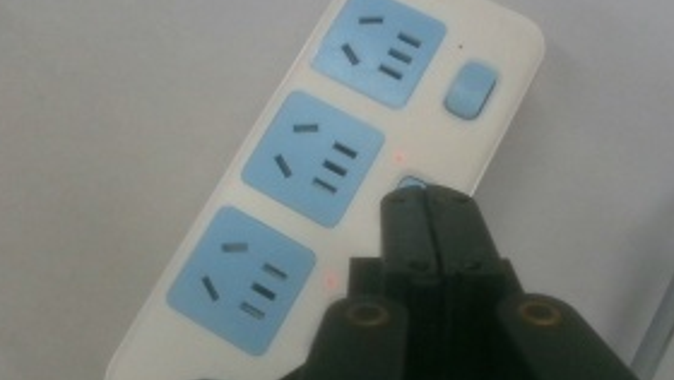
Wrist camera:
Relative to the camera, pixel x=631, y=46 sits at a depth of 7.4 inches.
From the viewpoint, pixel x=49, y=169 is farther than pixel x=427, y=22 by approximately 1.3 inches.
The z-distance from the camera to pixel x=533, y=167 is 7.2 inches.
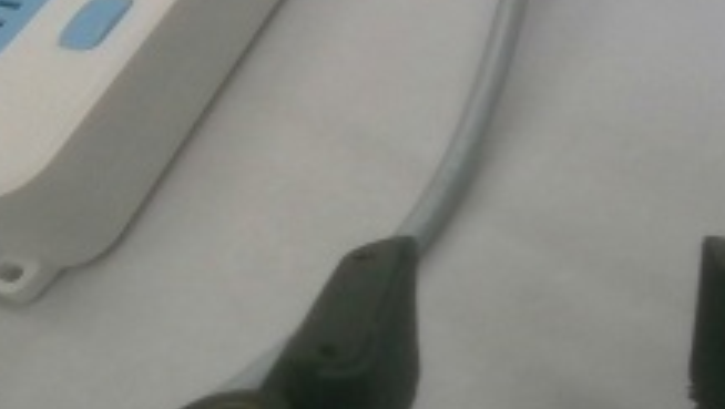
Relative to the camera, pixel x=131, y=68 sits at a depth of 6.7 inches.
The z-distance from the camera to pixel x=344, y=294 is 3.3 inches.
